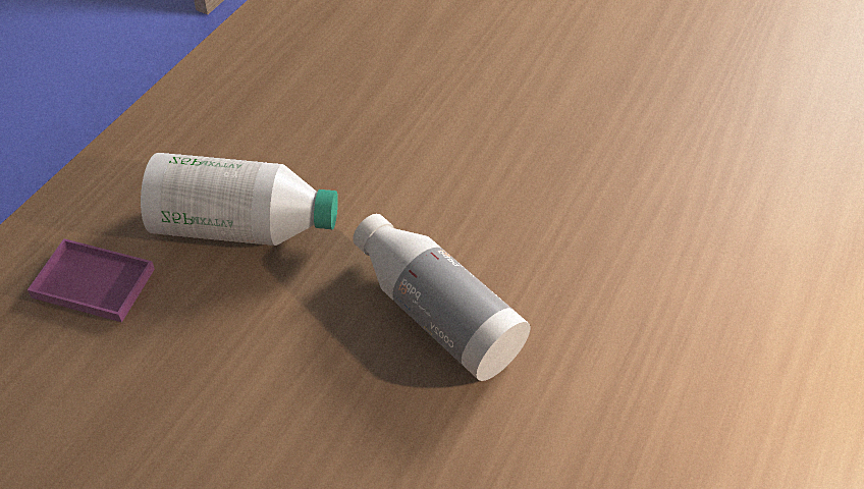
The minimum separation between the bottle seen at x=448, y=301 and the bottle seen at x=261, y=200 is 0.8 inches.
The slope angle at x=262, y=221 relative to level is 66°.
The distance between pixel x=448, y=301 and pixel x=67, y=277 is 11.6 inches.
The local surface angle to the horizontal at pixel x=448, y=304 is 30°.
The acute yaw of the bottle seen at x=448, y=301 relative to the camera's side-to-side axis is 48°.
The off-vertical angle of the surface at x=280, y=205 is 39°.
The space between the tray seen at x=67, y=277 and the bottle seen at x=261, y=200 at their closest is 0.8 inches.
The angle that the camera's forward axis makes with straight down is 39°.
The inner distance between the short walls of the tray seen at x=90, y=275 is 2.8 inches.
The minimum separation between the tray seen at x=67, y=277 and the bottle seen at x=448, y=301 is 6.0 inches.
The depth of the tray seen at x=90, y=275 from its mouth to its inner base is 0.3 inches.
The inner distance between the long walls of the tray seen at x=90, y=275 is 1.9 inches.
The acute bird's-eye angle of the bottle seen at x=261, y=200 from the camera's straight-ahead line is 86°.
